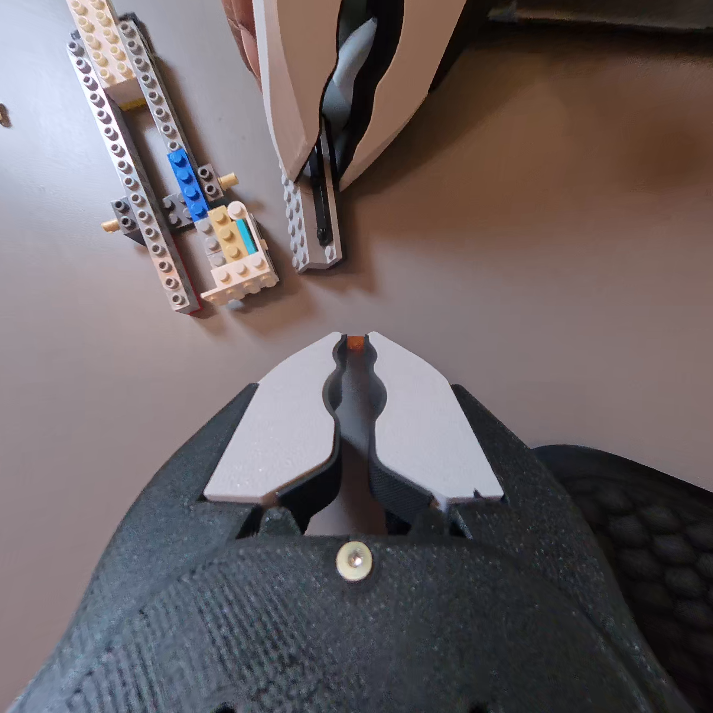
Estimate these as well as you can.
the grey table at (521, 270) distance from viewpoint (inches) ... 6
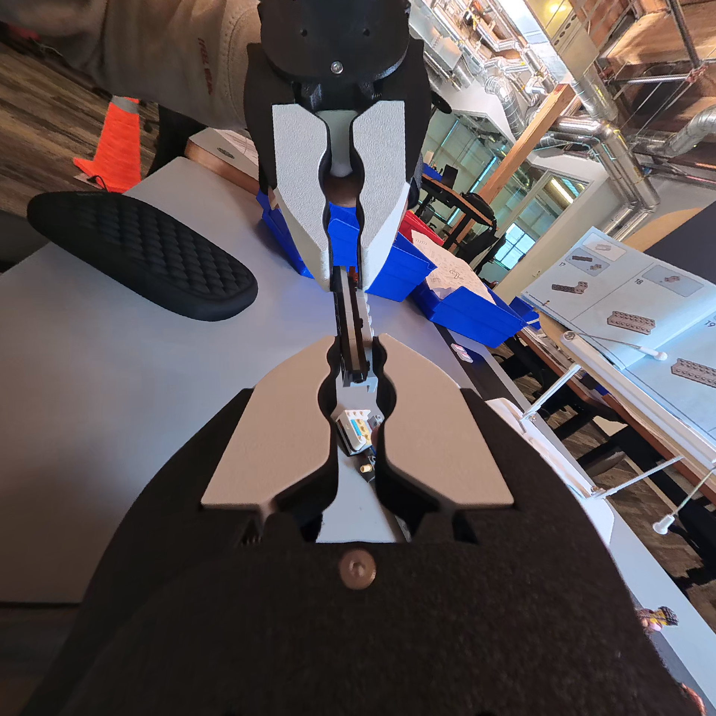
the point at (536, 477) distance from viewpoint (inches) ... 3
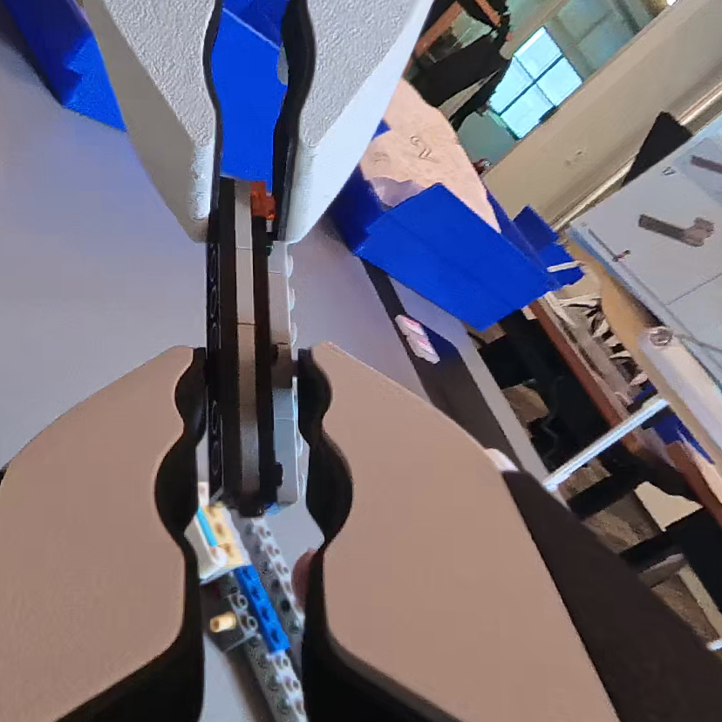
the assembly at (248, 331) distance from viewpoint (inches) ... 5
